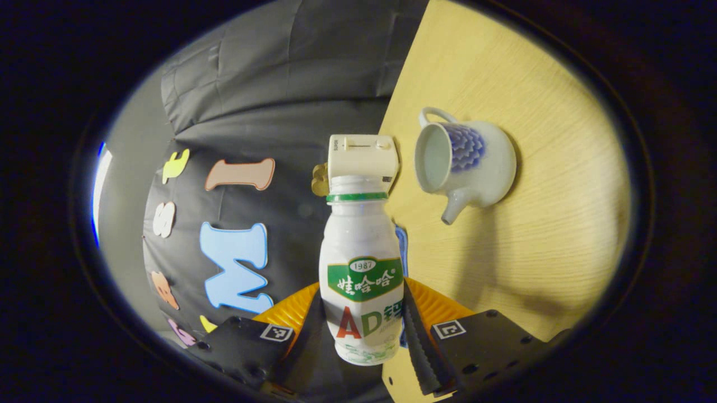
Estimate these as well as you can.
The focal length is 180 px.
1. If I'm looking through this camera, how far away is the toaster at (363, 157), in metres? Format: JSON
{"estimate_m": 0.464}
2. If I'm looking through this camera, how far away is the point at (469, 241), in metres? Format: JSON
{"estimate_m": 0.196}
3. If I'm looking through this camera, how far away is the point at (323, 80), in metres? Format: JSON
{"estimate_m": 0.725}
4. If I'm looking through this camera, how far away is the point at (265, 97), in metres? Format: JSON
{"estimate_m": 0.722}
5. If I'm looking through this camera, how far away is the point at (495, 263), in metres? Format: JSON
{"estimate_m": 0.142}
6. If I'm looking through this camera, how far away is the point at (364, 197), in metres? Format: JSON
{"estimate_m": 0.102}
